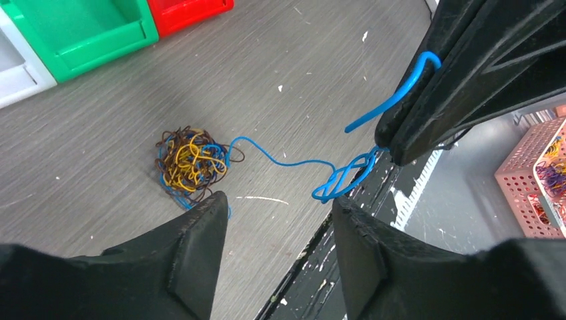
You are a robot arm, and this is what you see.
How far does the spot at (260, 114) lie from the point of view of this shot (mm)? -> Approximately 430 mm.
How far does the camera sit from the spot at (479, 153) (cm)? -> Approximately 66.6 cm.
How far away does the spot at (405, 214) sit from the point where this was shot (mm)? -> Approximately 525 mm.
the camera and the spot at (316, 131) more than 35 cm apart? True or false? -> True.
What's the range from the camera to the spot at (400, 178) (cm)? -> Approximately 53.4 cm.
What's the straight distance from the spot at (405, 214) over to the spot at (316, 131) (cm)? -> Approximately 22.9 cm.
